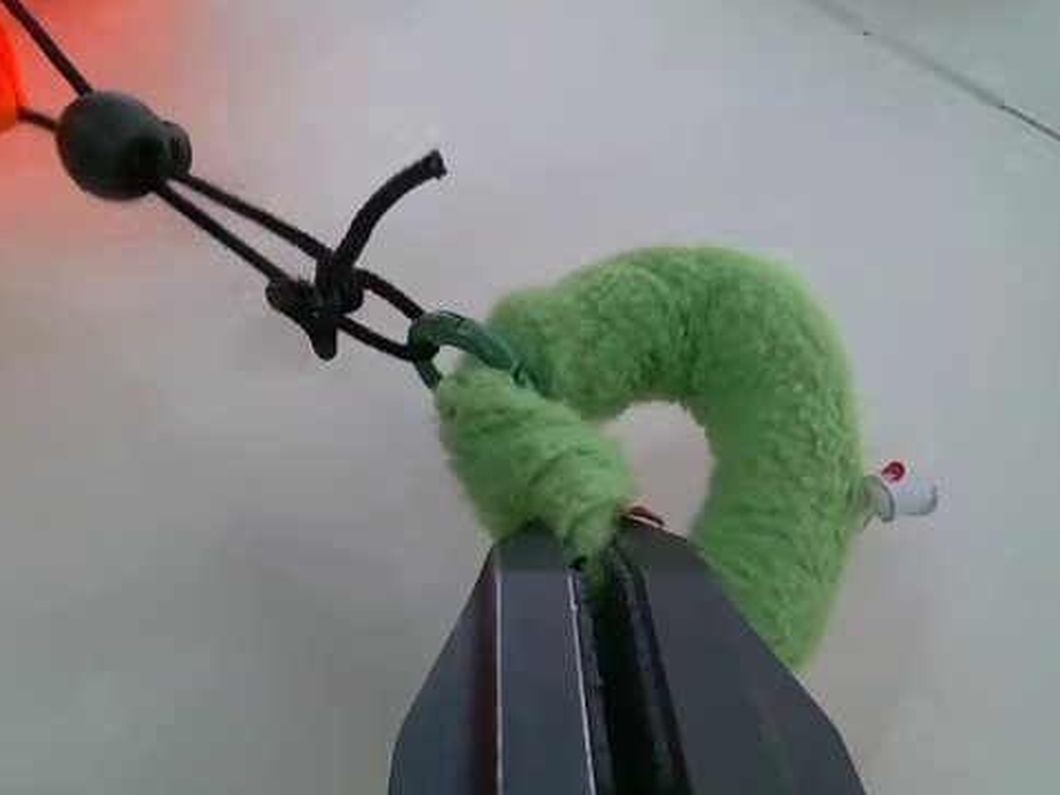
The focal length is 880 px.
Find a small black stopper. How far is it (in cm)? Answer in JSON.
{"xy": [120, 151], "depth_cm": 13.9}
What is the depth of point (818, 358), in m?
0.111
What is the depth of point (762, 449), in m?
0.108
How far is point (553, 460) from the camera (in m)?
0.097
